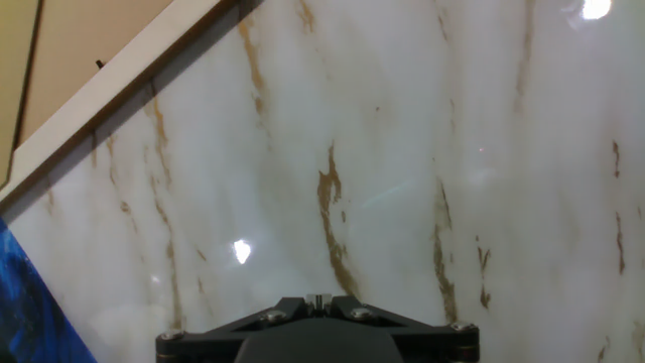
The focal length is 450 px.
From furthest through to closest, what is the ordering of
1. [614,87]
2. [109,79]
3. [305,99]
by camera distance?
1. [109,79]
2. [305,99]
3. [614,87]

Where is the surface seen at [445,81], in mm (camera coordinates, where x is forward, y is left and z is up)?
(304, -80, 64)

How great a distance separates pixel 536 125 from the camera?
291 millimetres

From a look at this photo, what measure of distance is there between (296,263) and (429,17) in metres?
0.196

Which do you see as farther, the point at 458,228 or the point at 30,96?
the point at 30,96

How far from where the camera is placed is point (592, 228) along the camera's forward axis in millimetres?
286

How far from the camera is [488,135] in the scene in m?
0.299

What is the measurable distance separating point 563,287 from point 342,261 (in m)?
0.145

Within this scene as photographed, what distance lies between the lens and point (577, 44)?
28.2 centimetres

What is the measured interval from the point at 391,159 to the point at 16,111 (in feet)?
1.019

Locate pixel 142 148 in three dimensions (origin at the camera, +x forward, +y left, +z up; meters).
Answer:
(0.367, 0.147, 0.023)

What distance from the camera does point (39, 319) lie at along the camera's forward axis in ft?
1.307

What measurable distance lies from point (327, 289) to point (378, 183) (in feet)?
0.287

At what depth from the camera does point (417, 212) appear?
31.4 cm

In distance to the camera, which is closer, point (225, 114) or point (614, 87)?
point (614, 87)

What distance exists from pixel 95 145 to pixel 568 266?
0.365 meters

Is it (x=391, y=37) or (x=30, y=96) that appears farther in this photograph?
(x=30, y=96)

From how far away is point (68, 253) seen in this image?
391mm

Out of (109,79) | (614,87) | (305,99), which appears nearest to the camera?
(614,87)

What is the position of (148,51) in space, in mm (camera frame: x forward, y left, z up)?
(343, 133, 94)

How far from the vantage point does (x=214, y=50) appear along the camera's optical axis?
34.6 cm

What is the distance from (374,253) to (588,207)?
0.456 ft

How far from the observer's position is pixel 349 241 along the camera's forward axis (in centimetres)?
32.7
